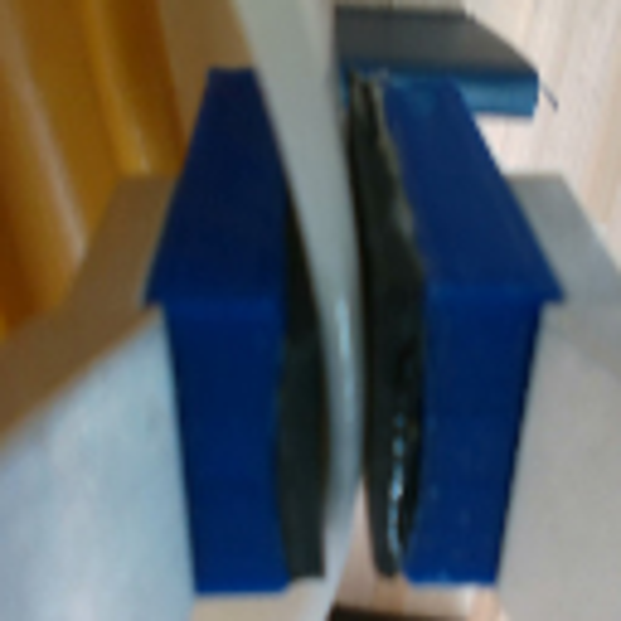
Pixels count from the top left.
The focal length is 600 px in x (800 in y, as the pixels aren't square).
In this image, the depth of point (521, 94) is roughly 32.2 cm.
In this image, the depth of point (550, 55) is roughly 45.1 cm.
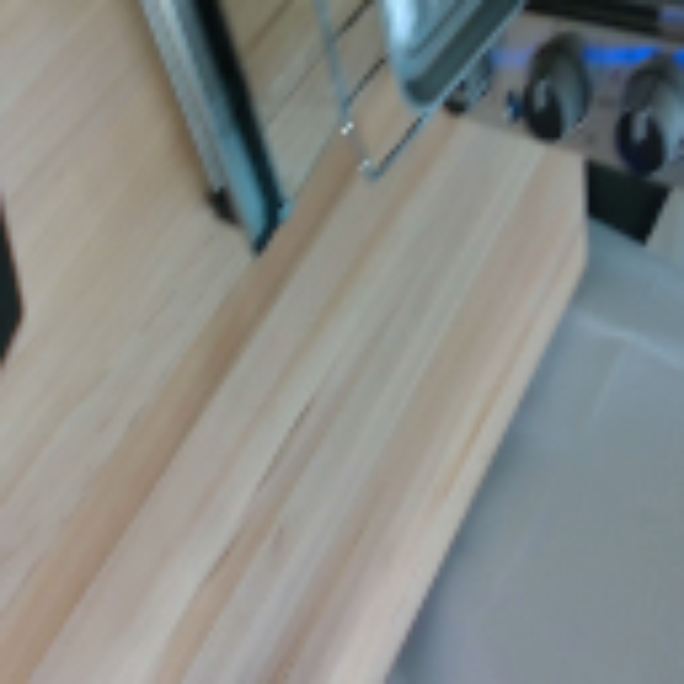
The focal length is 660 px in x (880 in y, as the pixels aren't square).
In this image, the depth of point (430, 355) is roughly 59.9 cm.
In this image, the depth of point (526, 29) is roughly 40.0 cm.
